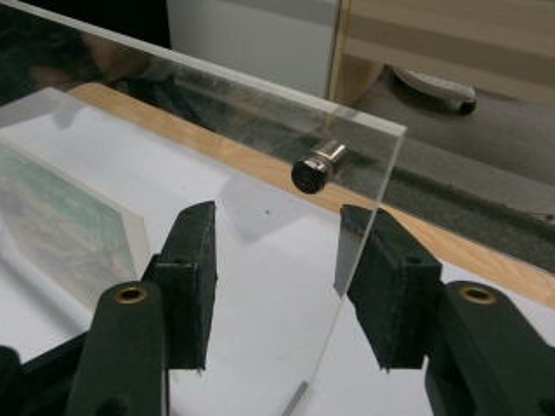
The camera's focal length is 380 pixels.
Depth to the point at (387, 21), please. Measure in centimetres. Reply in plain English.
The point at (387, 21) appears at a camera distance of 121.4 cm.

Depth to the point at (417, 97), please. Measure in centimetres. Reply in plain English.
The point at (417, 97) appears at a camera distance of 174.7 cm.

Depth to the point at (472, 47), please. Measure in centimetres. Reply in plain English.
The point at (472, 47) appears at a camera distance of 113.0 cm.

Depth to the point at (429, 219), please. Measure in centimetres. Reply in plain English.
The point at (429, 219) appears at a camera distance of 123.4 cm.

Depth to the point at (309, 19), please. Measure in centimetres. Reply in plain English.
The point at (309, 19) appears at a camera distance of 130.6 cm.

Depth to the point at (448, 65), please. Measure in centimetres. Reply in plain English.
The point at (448, 65) appears at a camera distance of 119.4 cm.

